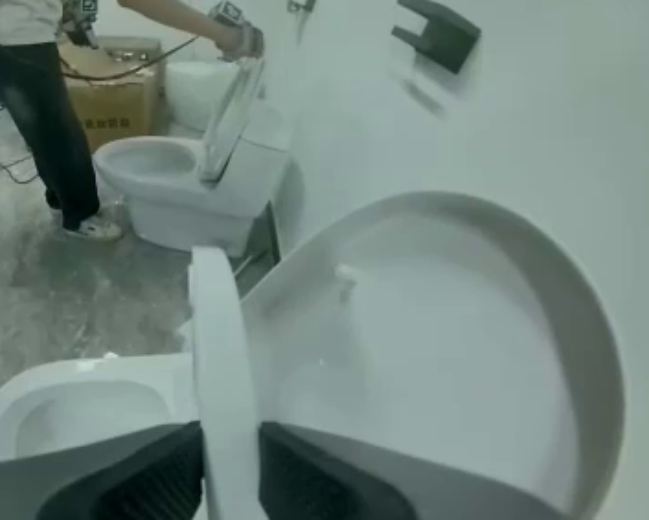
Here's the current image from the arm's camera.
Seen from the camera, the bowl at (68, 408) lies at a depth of 0.373 m.
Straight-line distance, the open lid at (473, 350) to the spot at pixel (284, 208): 1.157 m.
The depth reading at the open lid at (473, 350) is 0.188 m.
